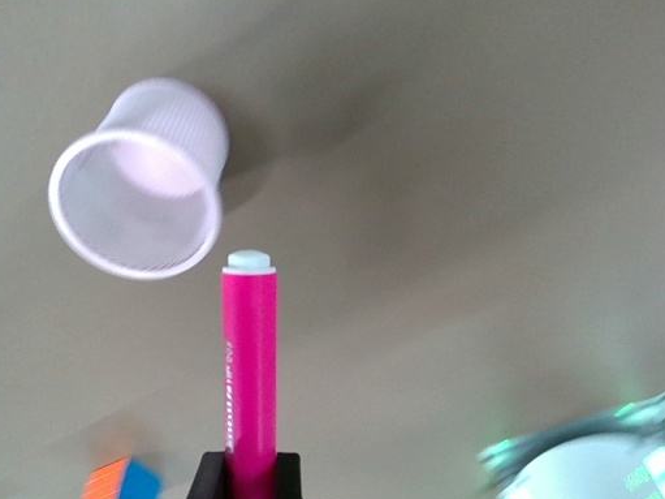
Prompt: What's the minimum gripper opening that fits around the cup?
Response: 8.3 centimetres

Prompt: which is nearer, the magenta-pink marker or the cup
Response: the magenta-pink marker

